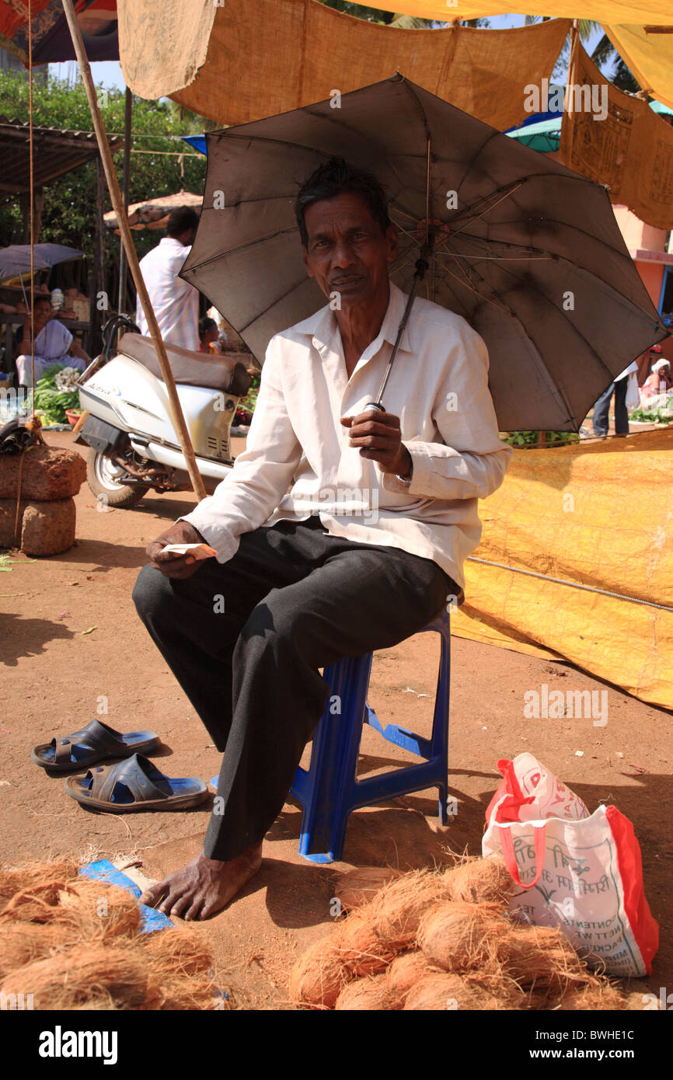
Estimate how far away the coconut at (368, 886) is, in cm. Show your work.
Edge pixels: (341, 905), (400, 871)
Real size ~ 17.3 cm
Apparent size = sqrt((400 - 341)**2 + (905 - 871)**2) = 68 px
Focal length ~ 820 px
Depth = focal length * real size / apparent size = 820 * 17.3 / 68 = 208.6 cm
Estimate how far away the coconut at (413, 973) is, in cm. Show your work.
Edge pixels: (388, 986), (425, 957)
Real size ~ 9.4 cm
Apparent size = sqrt((425 - 388)**2 + (986 - 957)**2) = 47 px
Depth = focal length * real size / apparent size = 820 * 9.4 / 47 = 164.0 cm
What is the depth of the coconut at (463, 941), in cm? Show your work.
Edge pixels: (417, 936), (503, 936)
Real size ~ 17.5 cm
Apparent size = 503 - 417 = 86 px
Depth = focal length * real size / apparent size = 820 * 17.5 / 86 = 166.9 cm
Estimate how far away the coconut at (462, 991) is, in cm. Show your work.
Edge pixels: (403, 1005), (508, 1006)
Real size ~ 20.0 cm
Apparent size = sqrt((508 - 403)**2 + (1006 - 1005)**2) = 105 px
Depth = focal length * real size / apparent size = 820 * 20.0 / 105 = 156.2 cm
